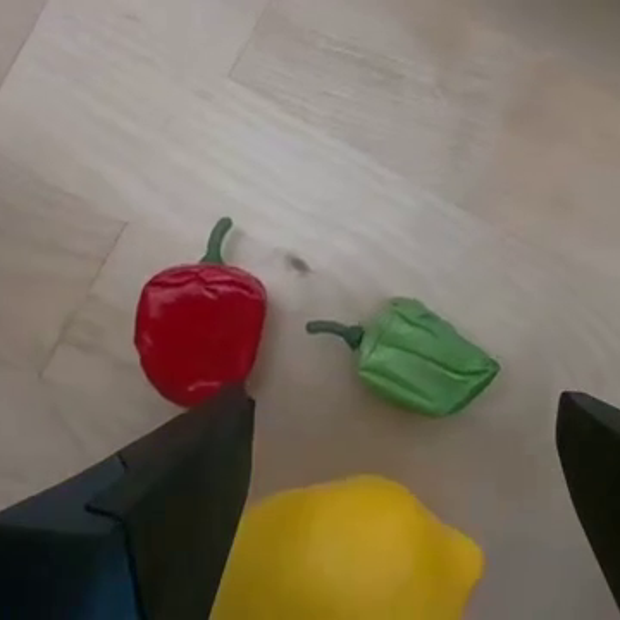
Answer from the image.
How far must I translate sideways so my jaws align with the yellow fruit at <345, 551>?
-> left by 0.5 inches
